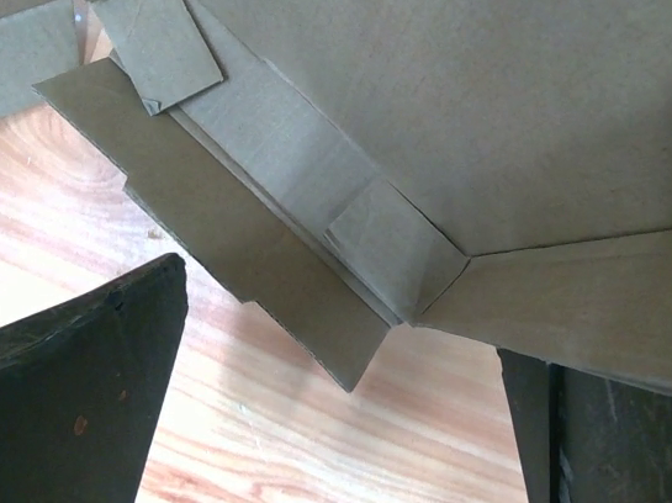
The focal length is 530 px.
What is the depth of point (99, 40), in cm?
17.2
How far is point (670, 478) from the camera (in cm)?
6.3
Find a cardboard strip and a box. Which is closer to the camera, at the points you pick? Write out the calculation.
Cardboard strip: pixel (207, 210), depth ~ 14.8 cm
Box: pixel (502, 127), depth ~ 10.0 cm
Compare the depths: 10.0 < 14.8
Closer to the camera: box
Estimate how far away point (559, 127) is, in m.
0.089
